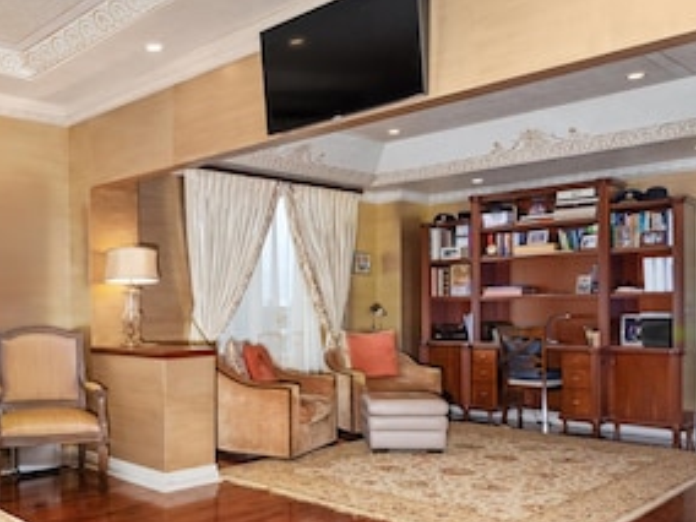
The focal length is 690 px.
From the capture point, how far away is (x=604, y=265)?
729 cm

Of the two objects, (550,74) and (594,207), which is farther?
(594,207)

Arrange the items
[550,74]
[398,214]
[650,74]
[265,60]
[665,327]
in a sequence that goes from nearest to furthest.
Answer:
[550,74] → [265,60] → [650,74] → [665,327] → [398,214]

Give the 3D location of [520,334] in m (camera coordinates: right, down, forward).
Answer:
(1.71, 0.81, 7.98)

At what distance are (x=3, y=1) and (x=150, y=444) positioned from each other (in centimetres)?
298

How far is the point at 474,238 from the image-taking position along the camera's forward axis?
806cm

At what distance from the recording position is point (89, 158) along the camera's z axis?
507cm

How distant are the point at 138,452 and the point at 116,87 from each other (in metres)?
2.60

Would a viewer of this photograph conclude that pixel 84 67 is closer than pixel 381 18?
No

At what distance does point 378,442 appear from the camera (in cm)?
592

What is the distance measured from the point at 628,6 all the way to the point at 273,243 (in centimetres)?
463

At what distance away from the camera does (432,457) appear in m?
5.84

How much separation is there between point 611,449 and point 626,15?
4470 mm

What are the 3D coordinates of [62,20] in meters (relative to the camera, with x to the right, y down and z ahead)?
(-1.69, -1.43, 3.97)

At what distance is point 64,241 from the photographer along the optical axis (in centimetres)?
512

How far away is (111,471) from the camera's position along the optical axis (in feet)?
16.0

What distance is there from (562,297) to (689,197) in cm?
138

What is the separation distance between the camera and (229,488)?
470cm

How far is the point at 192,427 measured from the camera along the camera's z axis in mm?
4768

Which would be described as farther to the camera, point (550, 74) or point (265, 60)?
point (265, 60)

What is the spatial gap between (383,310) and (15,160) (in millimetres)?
4790

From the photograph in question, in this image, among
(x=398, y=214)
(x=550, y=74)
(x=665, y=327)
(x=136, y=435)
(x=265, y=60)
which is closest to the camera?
(x=550, y=74)

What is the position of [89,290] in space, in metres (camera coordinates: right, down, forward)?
(-2.00, 0.22, 5.09)
